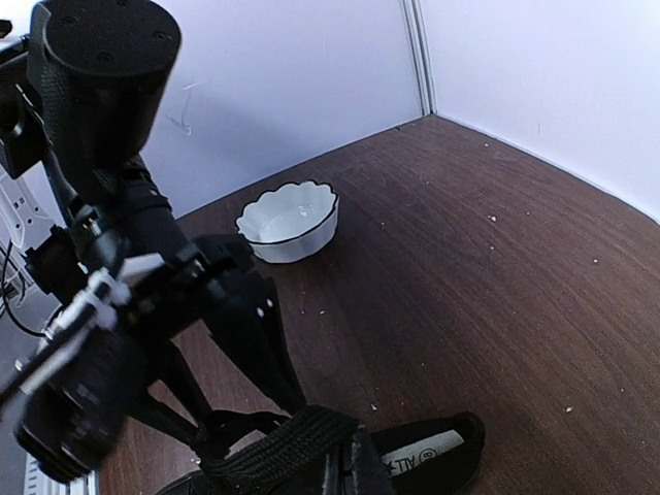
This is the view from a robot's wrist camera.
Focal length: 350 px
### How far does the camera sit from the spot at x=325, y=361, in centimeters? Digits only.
31.0

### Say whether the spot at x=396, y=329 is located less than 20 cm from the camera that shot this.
no

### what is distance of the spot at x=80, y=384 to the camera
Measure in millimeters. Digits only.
70

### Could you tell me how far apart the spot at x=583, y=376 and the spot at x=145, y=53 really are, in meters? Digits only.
0.350

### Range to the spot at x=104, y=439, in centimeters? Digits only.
6.5

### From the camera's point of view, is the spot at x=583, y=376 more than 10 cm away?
yes

